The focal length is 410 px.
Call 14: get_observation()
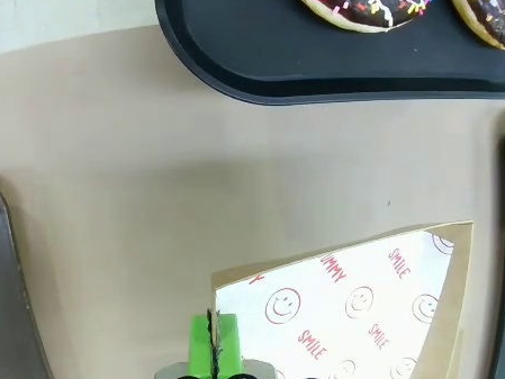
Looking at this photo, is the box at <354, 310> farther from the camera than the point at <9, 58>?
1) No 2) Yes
1
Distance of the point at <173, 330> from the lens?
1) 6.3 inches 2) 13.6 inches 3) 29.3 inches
2
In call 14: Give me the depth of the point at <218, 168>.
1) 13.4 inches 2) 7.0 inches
1
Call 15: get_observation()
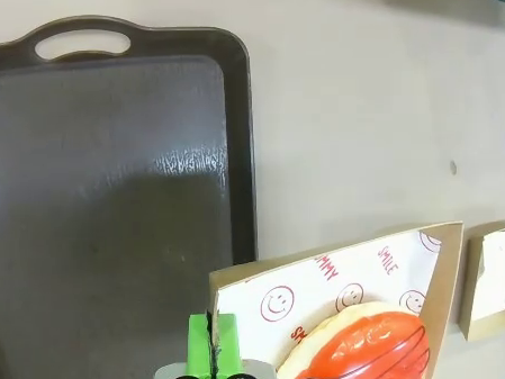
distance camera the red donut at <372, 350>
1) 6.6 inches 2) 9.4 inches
1
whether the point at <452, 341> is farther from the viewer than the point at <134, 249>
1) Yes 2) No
1
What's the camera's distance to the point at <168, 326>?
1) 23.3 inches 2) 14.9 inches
2
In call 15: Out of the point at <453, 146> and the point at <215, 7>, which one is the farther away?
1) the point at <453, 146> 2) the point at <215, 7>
1
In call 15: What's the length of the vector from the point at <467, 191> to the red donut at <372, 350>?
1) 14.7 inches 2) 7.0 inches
1
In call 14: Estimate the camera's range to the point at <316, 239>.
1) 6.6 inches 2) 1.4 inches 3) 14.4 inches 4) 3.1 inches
3
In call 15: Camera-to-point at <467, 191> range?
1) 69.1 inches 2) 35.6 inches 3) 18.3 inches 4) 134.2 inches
3
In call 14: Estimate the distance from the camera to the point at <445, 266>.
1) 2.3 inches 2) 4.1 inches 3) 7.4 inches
3
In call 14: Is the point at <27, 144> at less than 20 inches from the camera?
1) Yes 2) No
1
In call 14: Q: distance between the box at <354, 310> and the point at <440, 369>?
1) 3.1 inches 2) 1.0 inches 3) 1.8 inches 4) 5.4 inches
1
